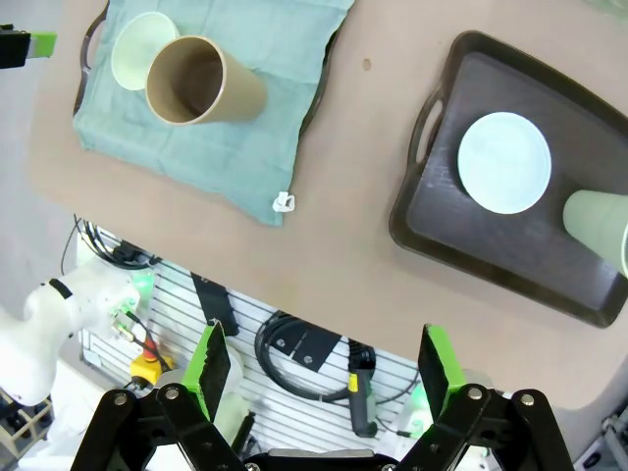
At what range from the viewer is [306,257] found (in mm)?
479

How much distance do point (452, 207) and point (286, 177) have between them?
21.2 cm

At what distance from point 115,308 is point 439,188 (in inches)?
25.46

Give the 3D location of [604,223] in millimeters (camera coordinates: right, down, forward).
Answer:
(297, -21, 285)

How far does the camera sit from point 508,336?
0.46 m

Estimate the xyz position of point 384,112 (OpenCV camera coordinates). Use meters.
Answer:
(0.081, -0.162, 0.414)

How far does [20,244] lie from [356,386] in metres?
2.11

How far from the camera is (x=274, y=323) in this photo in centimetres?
66.1

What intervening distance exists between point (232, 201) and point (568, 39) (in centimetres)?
52.0

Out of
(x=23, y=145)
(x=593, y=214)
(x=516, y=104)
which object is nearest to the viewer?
(x=593, y=214)

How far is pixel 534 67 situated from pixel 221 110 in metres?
0.37

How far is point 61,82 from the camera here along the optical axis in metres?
0.48

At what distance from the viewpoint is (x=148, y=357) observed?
0.70m

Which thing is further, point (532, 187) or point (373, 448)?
point (373, 448)

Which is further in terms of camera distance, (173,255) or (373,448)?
(373,448)

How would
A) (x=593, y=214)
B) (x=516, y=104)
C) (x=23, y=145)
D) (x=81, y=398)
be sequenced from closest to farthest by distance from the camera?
(x=593, y=214)
(x=516, y=104)
(x=81, y=398)
(x=23, y=145)

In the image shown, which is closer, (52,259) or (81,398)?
(81,398)

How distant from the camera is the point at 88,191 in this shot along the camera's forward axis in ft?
1.70

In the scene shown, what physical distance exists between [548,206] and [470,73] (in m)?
0.20

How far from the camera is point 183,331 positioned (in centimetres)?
72.3

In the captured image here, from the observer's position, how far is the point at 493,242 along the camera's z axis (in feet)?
1.40

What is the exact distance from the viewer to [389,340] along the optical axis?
19.28 inches

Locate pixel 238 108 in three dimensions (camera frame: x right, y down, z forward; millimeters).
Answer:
(-81, -138, 339)
